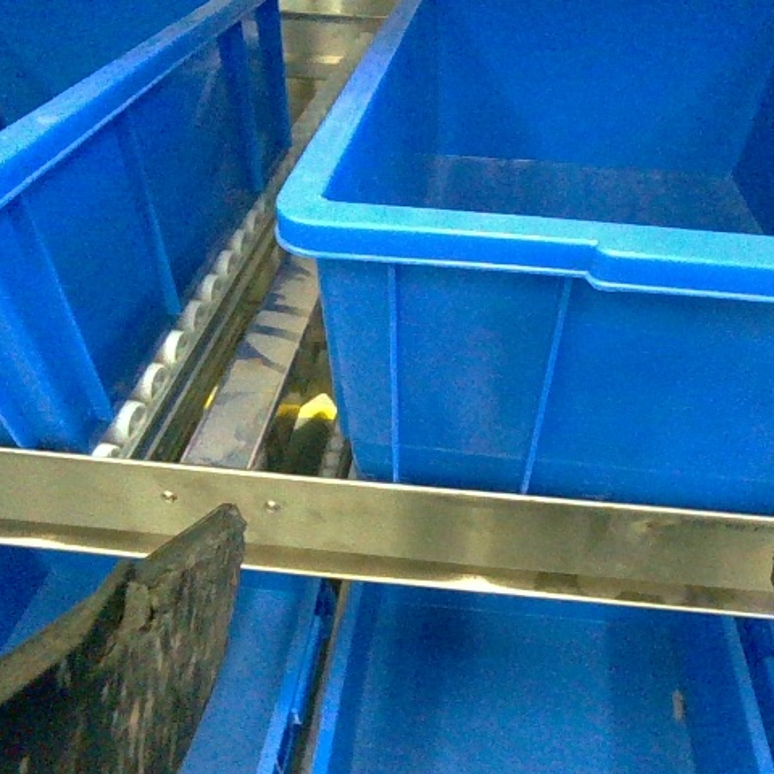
> What is the two-direction offset between the gripper axis and the blue bin at pixel (636, 245) in cm? Positive means right and up.
(5.2, 0.7)
> Let me know the depth of the blue bin at pixel (636, 245). (Unit: cm)
21.1
